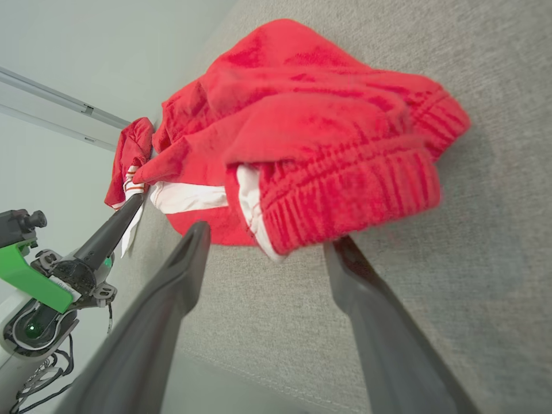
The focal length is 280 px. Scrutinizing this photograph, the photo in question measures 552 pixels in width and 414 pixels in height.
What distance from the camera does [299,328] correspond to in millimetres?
163

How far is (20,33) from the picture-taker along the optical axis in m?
0.69

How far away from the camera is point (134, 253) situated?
0.43 metres

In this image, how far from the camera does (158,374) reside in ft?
0.20

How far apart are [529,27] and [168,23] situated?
2.606 ft

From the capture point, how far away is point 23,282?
0.22 meters

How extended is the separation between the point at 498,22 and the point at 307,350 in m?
0.17

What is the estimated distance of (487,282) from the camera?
101 millimetres

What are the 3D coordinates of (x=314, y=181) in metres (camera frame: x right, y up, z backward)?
(0.011, 0.007, -0.080)

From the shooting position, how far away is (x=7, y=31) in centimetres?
68.6

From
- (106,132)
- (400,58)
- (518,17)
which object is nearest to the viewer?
(518,17)

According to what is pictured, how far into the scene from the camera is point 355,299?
0.08 metres

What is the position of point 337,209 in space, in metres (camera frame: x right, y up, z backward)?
(0.017, -0.001, -0.079)

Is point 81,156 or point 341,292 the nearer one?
point 341,292

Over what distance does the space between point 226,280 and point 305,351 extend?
8.5cm

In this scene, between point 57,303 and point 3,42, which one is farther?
point 3,42

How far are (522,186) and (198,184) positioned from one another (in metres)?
0.20

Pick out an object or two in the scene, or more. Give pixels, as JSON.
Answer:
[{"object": "garment", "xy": [313, 132]}]
